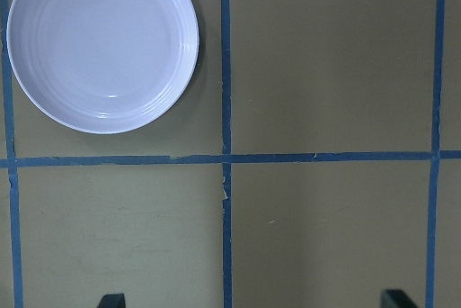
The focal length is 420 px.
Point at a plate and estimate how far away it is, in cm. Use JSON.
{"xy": [102, 38], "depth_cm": 46.4}
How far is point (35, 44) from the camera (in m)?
0.457
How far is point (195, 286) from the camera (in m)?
0.490
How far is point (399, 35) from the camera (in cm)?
47.4
